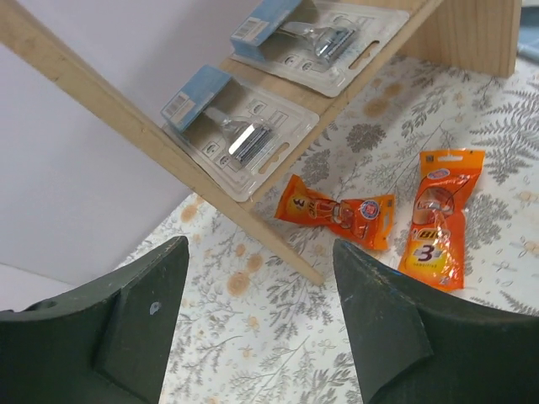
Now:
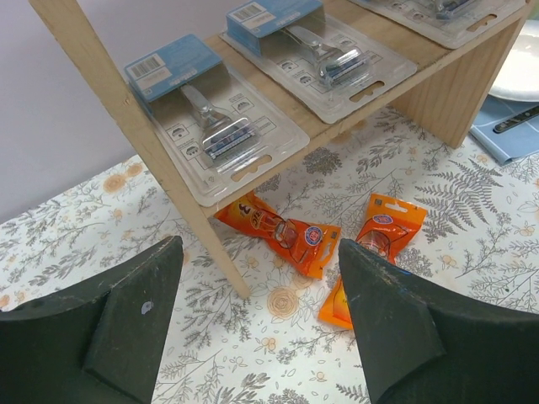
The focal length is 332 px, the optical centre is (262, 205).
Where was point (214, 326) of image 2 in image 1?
[297, 316]
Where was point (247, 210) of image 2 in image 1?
[301, 203]
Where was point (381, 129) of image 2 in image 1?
[418, 86]
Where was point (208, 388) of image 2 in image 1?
[304, 373]
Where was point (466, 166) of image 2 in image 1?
[526, 91]
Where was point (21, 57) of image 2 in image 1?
[93, 132]
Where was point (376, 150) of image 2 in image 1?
[419, 108]
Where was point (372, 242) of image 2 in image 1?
[432, 200]
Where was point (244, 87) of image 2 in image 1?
[256, 92]
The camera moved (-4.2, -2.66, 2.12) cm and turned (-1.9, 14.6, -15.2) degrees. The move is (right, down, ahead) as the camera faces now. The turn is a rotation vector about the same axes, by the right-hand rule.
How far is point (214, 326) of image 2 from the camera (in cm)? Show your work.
Match in image 1: (297, 316)
Lens distortion: small
With the camera's turn undone = (297, 316) rotated by (1.9, -14.6, 15.2) degrees = (184, 300)
Parallax in x = 184 − 214 = -30 px
Pixels from centre = 184 − 262 = -78 px
Depth = (focal length × move right − pixels from centre × move ahead) ÷ parallax = (332 × (-4.2) − (-78) × 2.12) ÷ (-30) = (-1394.4 − (-165.36)) ÷ (-30) = -1229.04 ÷ (-30) = 41.0 cm
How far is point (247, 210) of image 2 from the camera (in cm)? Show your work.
Match in image 1: (301, 203)
Lens distortion: small
With the camera's turn undone = (301, 203) rotated by (1.9, -14.6, 15.2) degrees = (218, 191)
Parallax in x = 218 − 247 = -29 px
Pixels from centre = 218 − 262 = -44 px
Depth = (focal length × move right − pixels from centre × move ahead) ÷ parallax = (332 × (-4.2) − (-44) × 2.12) ÷ (-29) = (-1394.4 − (-93.28)) ÷ (-29) = -1301.12 ÷ (-29) = 44.9 cm
